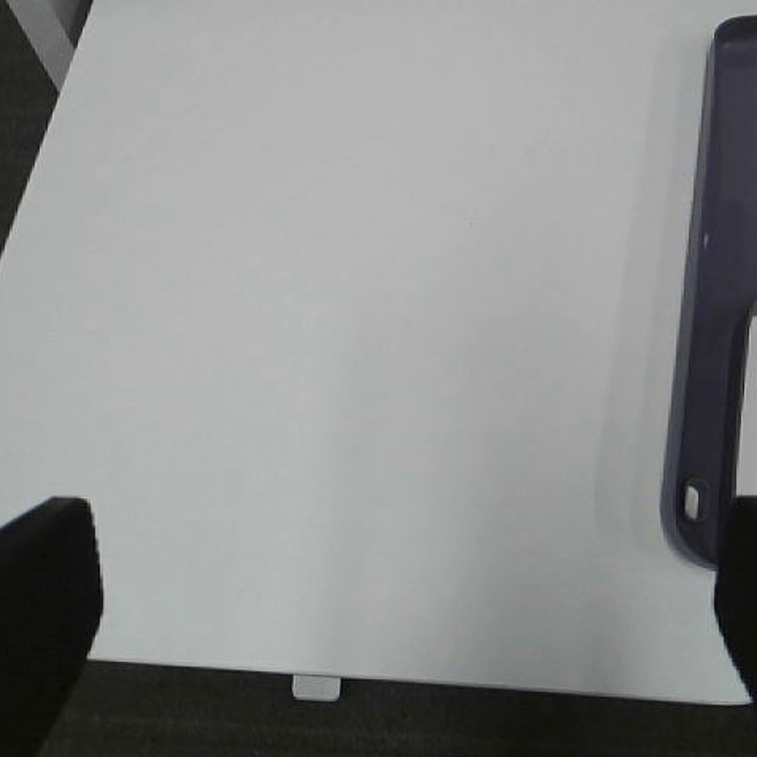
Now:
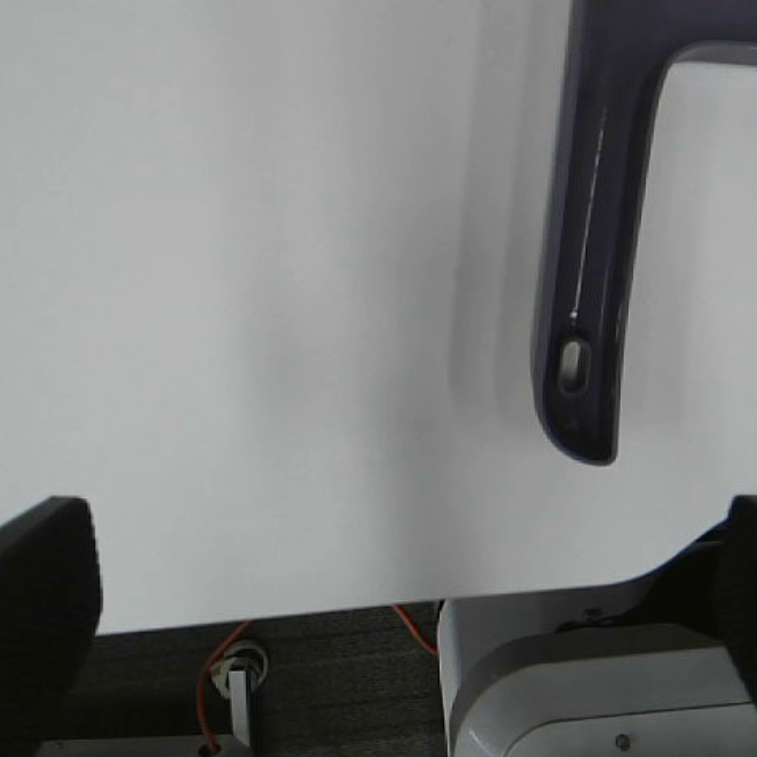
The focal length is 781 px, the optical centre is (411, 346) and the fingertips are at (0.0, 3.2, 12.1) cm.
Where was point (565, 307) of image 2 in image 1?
[688, 460]
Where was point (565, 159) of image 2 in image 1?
[685, 361]
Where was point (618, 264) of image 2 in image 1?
[727, 432]
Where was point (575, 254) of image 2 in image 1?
[694, 419]
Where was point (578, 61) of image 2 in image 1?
[690, 297]
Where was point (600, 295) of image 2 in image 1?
[716, 458]
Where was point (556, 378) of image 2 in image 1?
[683, 510]
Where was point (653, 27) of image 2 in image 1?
[740, 285]
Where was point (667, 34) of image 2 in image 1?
[751, 290]
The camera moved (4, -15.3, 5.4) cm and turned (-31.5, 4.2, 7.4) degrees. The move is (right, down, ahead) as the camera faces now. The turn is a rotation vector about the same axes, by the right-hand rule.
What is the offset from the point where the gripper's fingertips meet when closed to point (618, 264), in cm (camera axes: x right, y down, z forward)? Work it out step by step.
In image 1: (727, 432)
Lens distortion: small
With the camera's turn undone = (727, 432) rotated by (31.5, -4.2, -7.4) degrees = (672, -61)
Parallax in y = -61 - 264 = -325 px
Pixels from centre = -61 - 346 = -407 px
Depth = (focal length * move down - pixels from centre * move ahead) / parallax = (781 * (-15.3) - (-407) * 5.4) / (-325) = (-11949.3 - (-2197.8)) / (-325) = -9751.5 / (-325) = 30.0 cm
Right of the camera = (x - centre x) * depth / focal length = (618 - 411) * 30.0 / 781 = 8.0 cm
Down from the camera = (y - centre y) * depth / focal length = (264 - 346) * 30.0 / 781 = -3.1 cm
Offset = (right, down, depth) - fingertips = (8.0, -3.1, 30.0) - (0.0, 3.2, 12.1) = (8.0, -6.3, 17.9) cm
Between the fingers? no
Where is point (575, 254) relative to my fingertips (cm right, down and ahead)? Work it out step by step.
In image 1: (694, 419)
Lens distortion: small
With the camera's turn undone = (694, 419) rotated by (31.5, -4.2, -7.4) degrees = (637, -72)
Parallax in y = -72 - 254 = -326 px
Pixels from centre = -72 - 346 = -418 px
Depth = (focal length * move down - pixels from centre * move ahead) / parallax = (781 * (-15.3) - (-418) * 5.4) / (-326) = (-11949.3 - (-2257.2)) / (-326) = -9692.1 / (-326) = 29.7 cm
Right of the camera = (x - centre x) * depth / focal length = (575 - 411) * 29.7 / 781 = 6.2 cm
Down from the camera = (y - centre y) * depth / focal length = (254 - 346) * 29.7 / 781 = -3.5 cm
Offset = (right, down, depth) - fingertips = (6.2, -3.5, 29.7) - (0.0, 3.2, 12.1) = (6.2, -6.7, 17.6) cm
Between the fingers? no
